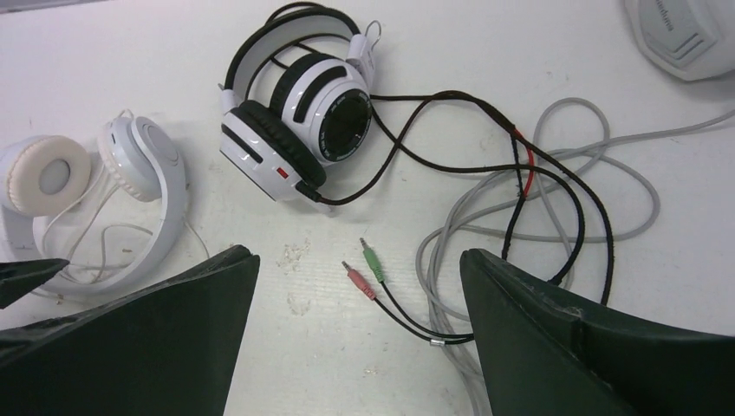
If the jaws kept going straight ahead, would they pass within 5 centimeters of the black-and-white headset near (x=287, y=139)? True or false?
False
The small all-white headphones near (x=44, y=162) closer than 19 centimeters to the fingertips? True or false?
False
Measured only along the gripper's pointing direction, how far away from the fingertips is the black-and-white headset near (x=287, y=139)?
14.7 centimeters
